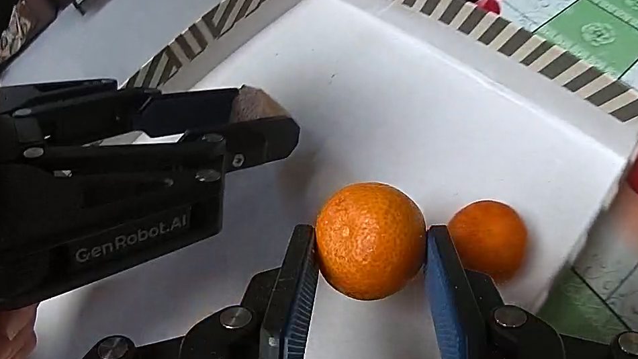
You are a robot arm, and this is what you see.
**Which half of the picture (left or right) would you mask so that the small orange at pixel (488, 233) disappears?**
right

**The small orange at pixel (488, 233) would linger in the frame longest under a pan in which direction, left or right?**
right

